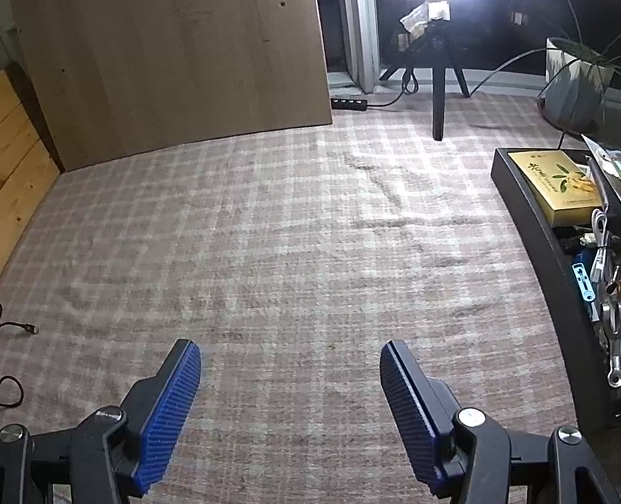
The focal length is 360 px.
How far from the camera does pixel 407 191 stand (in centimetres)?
44.6

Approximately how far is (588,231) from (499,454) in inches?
14.37

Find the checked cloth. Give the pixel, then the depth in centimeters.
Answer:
[264, 246], 42.2 centimeters

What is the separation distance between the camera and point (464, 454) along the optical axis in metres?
0.07

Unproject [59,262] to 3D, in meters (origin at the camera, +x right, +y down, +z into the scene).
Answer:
(-0.397, 0.018, 0.464)

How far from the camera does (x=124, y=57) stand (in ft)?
1.61

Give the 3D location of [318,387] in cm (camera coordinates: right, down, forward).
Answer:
(0.9, 12.4, 30.8)

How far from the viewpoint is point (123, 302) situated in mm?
399

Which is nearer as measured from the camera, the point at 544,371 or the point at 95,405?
the point at 544,371

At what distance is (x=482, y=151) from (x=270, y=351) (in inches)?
16.28

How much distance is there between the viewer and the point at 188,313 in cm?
37.7

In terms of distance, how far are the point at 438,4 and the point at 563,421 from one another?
1.805 feet

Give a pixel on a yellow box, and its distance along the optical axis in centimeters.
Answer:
(561, 189), 32.8 centimeters

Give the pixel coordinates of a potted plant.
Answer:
(576, 85)

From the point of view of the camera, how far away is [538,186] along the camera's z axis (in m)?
0.34

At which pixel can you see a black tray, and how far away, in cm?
(541,235), 32.2 cm

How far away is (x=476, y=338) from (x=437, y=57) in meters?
0.41

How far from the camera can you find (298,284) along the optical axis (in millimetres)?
383

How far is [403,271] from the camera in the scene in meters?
0.37

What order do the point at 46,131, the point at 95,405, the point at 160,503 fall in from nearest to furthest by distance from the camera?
1. the point at 160,503
2. the point at 95,405
3. the point at 46,131

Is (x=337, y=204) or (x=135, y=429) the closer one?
(x=135, y=429)
